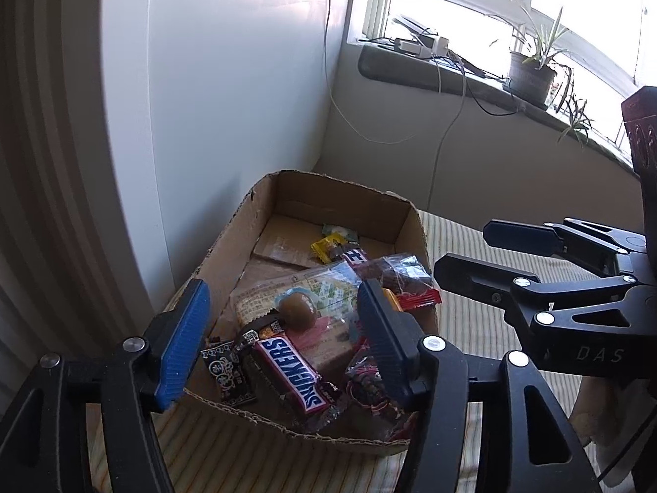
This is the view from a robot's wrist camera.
Question: How do the brown ball and the potted plant @ <527, 74> compare, which is closer to the camera?
1. the potted plant 2. the brown ball
Answer: 2

Question: Width of the brown ball please.
Answer: 2 cm

Question: How far is the potted plant @ <527, 74> to the cardboard box @ <266, 242>?
1. 74 cm 2. 111 cm
Answer: 1

Question: Who's closer to the camera, the windowsill or the cardboard box?
1. the windowsill 2. the cardboard box
Answer: 2

